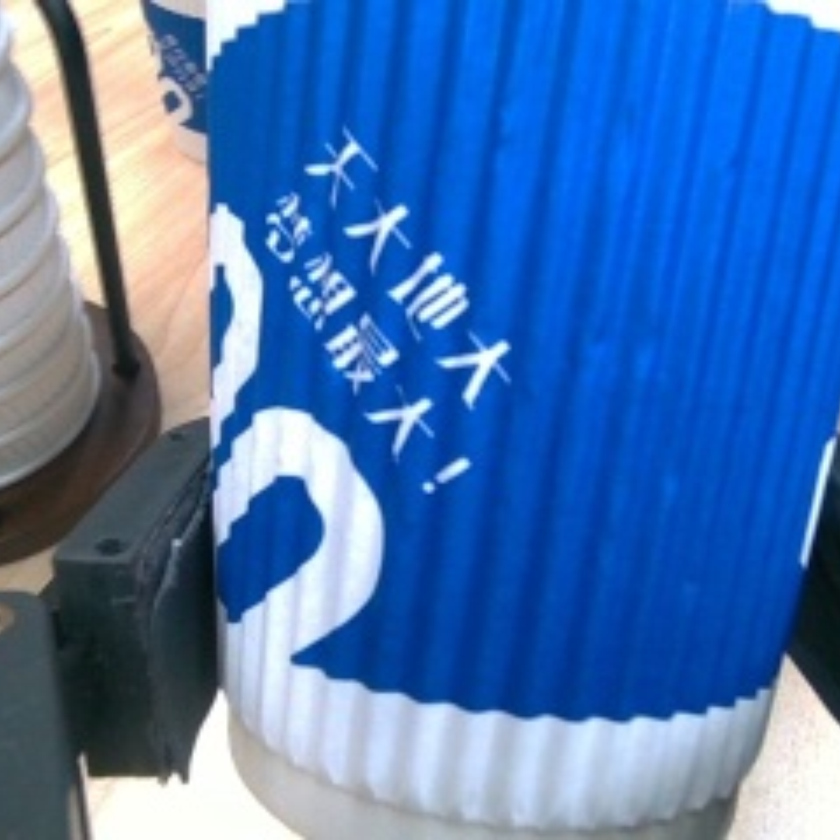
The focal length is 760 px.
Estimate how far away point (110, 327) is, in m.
0.23
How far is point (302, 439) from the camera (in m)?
0.06
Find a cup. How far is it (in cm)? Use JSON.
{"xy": [554, 190], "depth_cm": 4.8}
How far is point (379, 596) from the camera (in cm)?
6.1
